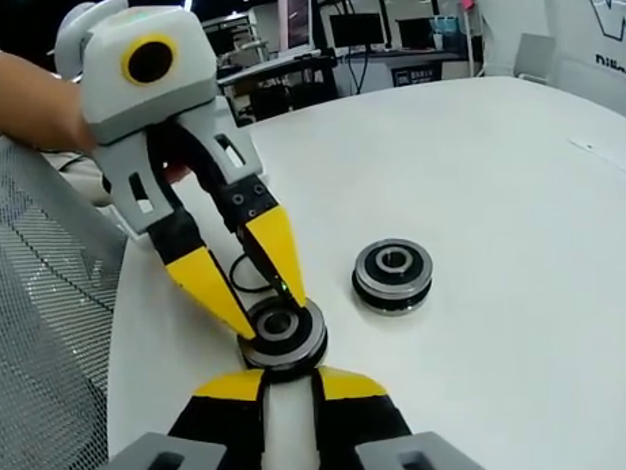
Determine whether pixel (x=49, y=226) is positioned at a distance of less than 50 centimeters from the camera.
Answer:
Yes.
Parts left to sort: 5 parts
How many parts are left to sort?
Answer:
There are 5 parts left to sort.
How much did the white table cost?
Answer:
Can't tell from the photo.
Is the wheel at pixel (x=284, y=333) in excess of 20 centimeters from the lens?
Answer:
No.
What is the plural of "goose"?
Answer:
The plural of "goose" is "geese".
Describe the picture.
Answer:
Yellow-tipped grippers are at a round black and silver part on a white table, with a similar part nearby and desks and monitors in the background.
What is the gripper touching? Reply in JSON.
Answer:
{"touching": "round black and silver metal part"}
